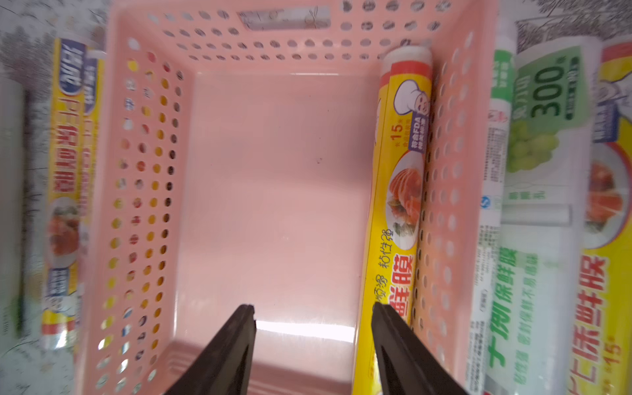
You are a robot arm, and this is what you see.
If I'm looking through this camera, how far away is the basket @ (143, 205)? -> Estimated at 20 cm.
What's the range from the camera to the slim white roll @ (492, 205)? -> I'd estimate 15 cm.
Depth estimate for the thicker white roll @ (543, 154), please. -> Estimated at 15 cm.
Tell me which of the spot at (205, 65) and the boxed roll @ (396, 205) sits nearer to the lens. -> The boxed roll @ (396, 205) is closer to the camera.
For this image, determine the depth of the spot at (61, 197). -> About 23 cm from the camera.
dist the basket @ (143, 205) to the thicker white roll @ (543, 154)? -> ~31 cm
